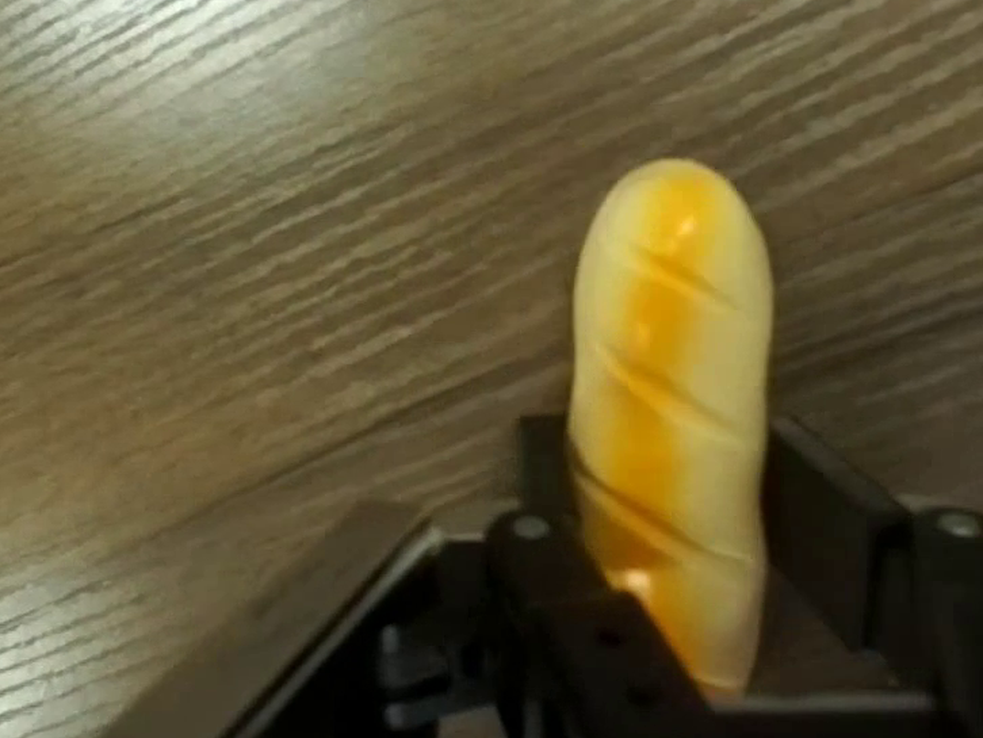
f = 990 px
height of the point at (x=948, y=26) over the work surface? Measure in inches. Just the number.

0.0

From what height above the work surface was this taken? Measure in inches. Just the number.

6.7

